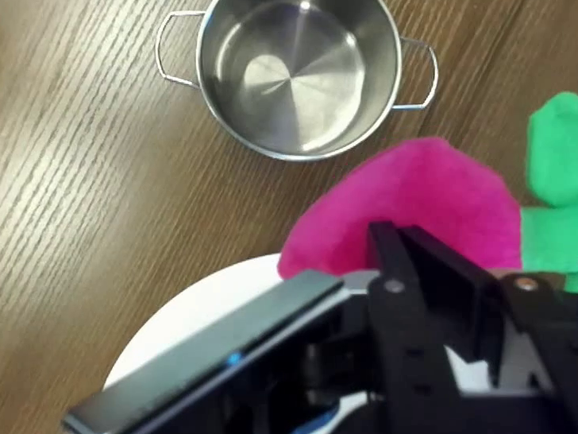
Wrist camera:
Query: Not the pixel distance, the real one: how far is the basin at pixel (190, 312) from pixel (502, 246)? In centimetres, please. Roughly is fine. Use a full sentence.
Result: Measured in 3D, the distance from the basin at pixel (190, 312) to pixel (502, 246) is 17 centimeters.
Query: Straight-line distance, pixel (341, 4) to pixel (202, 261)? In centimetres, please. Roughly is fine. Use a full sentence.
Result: The segment joining pixel (341, 4) and pixel (202, 261) has a length of 16 centimeters.
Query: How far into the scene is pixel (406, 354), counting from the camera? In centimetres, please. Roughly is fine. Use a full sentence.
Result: Pixel (406, 354) lies at roughly 9 centimeters from the camera.
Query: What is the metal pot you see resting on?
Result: The metal pot is on a brown wood-grain surface.
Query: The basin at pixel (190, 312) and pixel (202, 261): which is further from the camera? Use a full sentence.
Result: Between pixel (202, 261) and the basin at pixel (190, 312), the one that lies farther from the camera is pixel (202, 261).
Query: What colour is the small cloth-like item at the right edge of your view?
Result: Bright green
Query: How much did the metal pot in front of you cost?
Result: I can't tell the pot's price from this photo.
